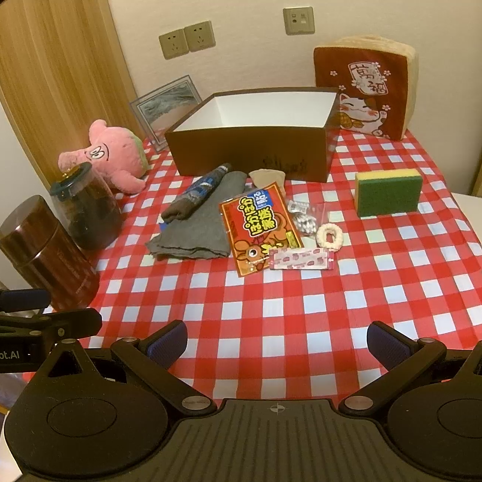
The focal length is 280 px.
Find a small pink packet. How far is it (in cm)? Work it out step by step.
Location: (302, 258)
Edge pixels: (268, 258), (332, 258)
Span in the image = 332 - 268 = 64 px
Real span ≈ 9.0 cm
Distance = focal length · real span / span in the image = 280 · 9.0 / 64 = 39.4 cm
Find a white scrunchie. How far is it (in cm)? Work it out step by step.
Location: (330, 235)
Edge pixels: (316, 234), (343, 239)
Span in the image = √((343 - 316)² + (239 - 234)²) = 27 px
Real span ≈ 4.2 cm
Distance = focal length · real span / span in the image = 280 · 4.2 / 27 = 43.6 cm
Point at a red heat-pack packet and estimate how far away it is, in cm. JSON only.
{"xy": [259, 226], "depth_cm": 43.1}
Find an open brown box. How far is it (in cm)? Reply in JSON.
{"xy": [248, 152], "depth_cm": 51.4}
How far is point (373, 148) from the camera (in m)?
0.58
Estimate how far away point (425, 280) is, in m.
0.35
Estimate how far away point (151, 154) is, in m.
0.72
